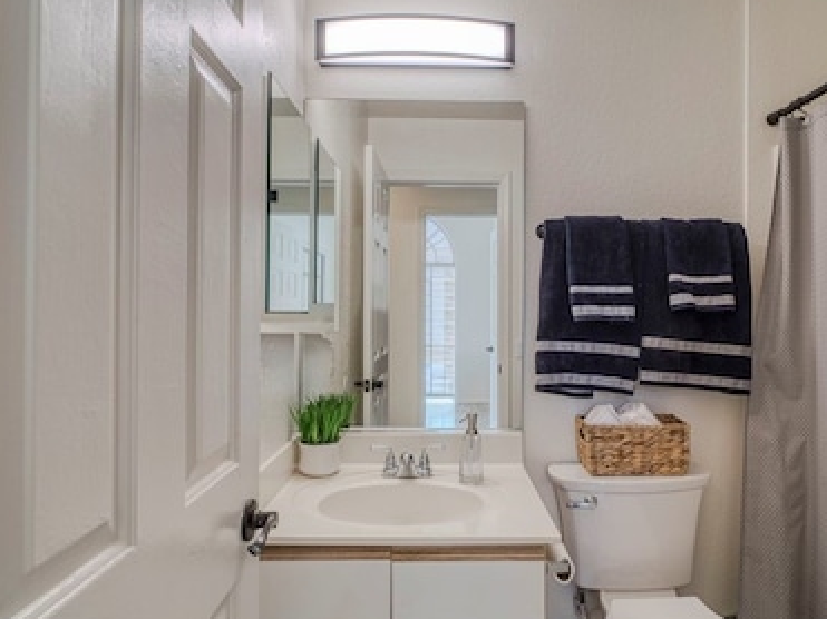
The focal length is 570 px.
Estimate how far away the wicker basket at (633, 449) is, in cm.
163.0
